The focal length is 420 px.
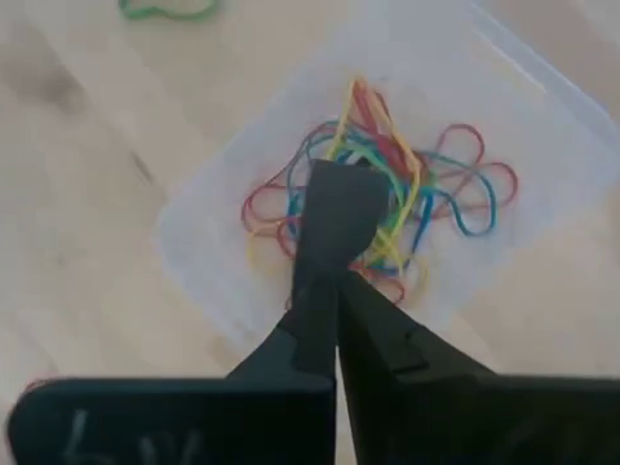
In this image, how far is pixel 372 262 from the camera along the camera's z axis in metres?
0.261

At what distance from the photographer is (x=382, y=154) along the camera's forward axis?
0.883 feet

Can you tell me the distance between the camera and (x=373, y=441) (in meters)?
0.069

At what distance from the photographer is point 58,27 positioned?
0.965ft

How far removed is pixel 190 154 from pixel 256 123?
50 mm

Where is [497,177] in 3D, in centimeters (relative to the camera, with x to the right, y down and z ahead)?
(11.8, -3.5, 27.2)

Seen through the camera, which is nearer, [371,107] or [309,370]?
[309,370]

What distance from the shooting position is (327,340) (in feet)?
0.239

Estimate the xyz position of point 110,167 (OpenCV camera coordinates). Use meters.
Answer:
(-0.140, -0.046, 0.285)

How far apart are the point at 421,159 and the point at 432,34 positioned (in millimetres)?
86

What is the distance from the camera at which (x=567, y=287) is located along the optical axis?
26.7cm

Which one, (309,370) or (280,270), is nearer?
(309,370)

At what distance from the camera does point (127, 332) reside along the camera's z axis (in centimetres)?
27.6

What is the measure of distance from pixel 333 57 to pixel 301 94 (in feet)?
0.110

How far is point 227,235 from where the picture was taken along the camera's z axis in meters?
0.278

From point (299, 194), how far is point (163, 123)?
108mm

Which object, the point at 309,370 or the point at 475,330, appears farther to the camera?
the point at 475,330
